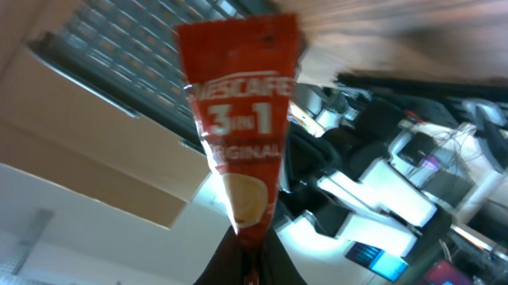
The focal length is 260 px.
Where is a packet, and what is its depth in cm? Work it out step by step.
Location: (239, 52)
Endpoints: (235, 19), (259, 245)
Size in pixels = √((259 - 235)² + (245 - 19)²) = 227 px
Actual size ≈ 6.7 cm
Distance from the camera = focal length · actual size / size in pixels = 260 · 6.7 / 227 = 7.7 cm
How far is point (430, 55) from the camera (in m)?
0.29
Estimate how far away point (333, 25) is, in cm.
36.7
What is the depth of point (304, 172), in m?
0.26
